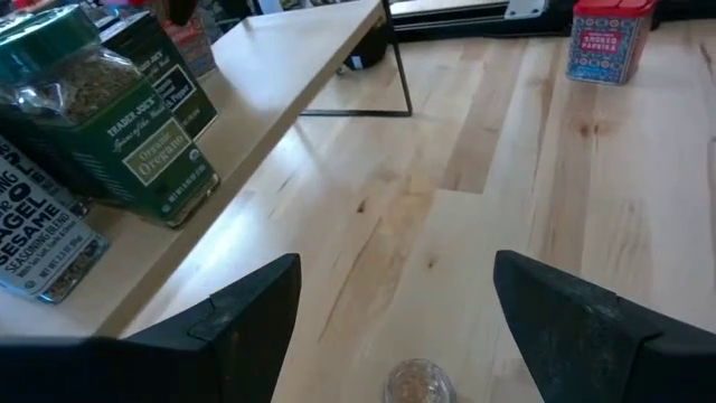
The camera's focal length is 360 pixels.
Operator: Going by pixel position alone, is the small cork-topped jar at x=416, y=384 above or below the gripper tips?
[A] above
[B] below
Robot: [B] below
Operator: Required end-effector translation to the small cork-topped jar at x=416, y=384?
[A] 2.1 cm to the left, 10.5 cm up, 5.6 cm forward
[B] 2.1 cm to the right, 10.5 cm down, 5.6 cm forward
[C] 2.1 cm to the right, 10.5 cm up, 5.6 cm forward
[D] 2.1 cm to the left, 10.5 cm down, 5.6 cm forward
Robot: [B] 2.1 cm to the right, 10.5 cm down, 5.6 cm forward
